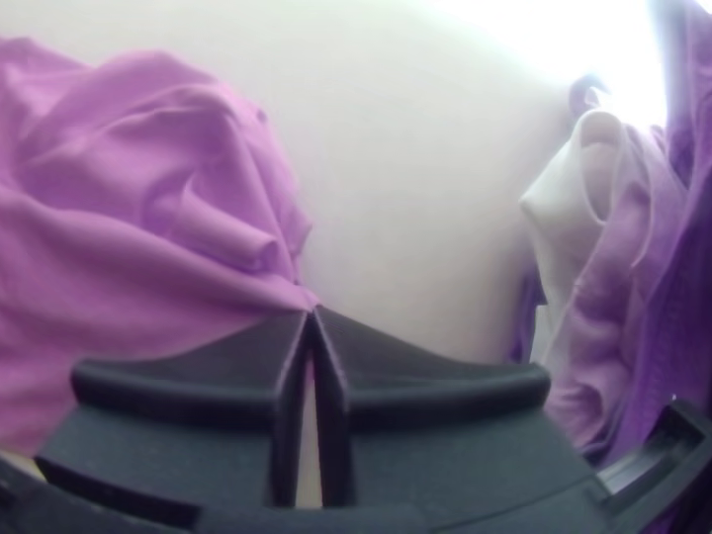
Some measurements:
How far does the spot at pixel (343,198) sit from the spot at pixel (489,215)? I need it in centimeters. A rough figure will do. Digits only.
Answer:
8
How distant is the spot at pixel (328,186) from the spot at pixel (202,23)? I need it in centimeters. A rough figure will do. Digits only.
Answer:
13
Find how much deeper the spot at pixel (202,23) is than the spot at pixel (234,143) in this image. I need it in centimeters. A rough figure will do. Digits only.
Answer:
4
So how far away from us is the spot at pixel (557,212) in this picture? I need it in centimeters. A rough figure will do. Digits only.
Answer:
12
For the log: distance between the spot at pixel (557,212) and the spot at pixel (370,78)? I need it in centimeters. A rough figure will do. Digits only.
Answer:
12
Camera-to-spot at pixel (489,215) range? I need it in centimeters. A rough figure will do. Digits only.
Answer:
17
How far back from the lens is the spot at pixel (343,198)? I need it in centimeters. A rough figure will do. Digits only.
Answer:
15
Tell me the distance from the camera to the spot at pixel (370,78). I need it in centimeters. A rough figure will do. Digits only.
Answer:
16
